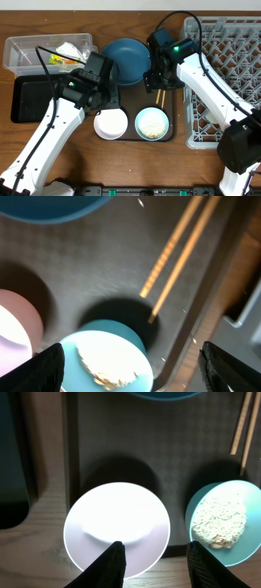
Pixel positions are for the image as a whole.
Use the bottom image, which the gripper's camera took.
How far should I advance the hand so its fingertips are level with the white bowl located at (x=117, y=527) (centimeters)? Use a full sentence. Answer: For the fingertips to be even with the white bowl located at (x=117, y=527), the arm must advance 13.5 centimeters.
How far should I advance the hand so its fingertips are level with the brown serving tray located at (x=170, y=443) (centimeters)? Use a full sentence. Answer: For the fingertips to be even with the brown serving tray located at (x=170, y=443), the arm must advance 18.3 centimeters.
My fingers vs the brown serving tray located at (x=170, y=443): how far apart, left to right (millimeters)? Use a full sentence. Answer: Relative to the jaws, the side-to-side position of the brown serving tray located at (x=170, y=443) is 21 millimeters right.
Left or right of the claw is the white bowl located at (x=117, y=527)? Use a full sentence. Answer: From the hand's current position, the white bowl located at (x=117, y=527) is to the left.
